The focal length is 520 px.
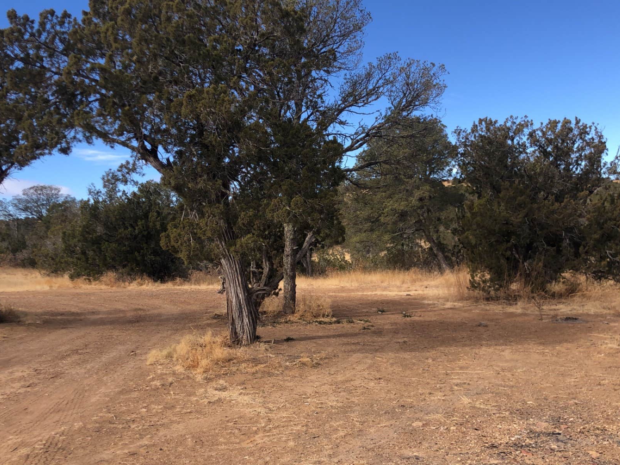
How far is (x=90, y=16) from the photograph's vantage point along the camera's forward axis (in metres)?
8.88

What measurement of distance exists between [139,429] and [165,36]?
5936 millimetres

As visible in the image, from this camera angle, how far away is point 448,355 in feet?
27.1

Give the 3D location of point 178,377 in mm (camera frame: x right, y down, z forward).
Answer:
(-1783, 1960, 6935)

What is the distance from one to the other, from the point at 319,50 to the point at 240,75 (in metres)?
4.33

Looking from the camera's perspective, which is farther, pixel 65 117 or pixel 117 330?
pixel 117 330

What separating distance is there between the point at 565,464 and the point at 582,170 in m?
14.8

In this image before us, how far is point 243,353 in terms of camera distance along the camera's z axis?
26.3 ft

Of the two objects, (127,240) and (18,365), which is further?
(127,240)

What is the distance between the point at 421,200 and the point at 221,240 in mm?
16490

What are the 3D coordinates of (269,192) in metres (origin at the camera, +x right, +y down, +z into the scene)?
(-0.63, -0.63, 7.97)

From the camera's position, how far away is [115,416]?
17.4 ft

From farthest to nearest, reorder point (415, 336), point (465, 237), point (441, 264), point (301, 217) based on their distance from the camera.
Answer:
point (441, 264) > point (465, 237) > point (415, 336) > point (301, 217)

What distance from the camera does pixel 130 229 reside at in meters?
25.1

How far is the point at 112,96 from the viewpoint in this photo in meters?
8.09

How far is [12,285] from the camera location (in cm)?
2570

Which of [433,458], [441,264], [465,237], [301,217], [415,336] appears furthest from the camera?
[441,264]

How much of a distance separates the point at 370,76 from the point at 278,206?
701cm

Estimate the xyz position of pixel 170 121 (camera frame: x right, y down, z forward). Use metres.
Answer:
(-2.12, -1.69, 7.79)

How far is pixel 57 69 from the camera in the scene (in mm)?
8864

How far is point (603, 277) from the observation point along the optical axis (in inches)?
585

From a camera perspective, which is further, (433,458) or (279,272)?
(279,272)

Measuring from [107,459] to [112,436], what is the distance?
57cm
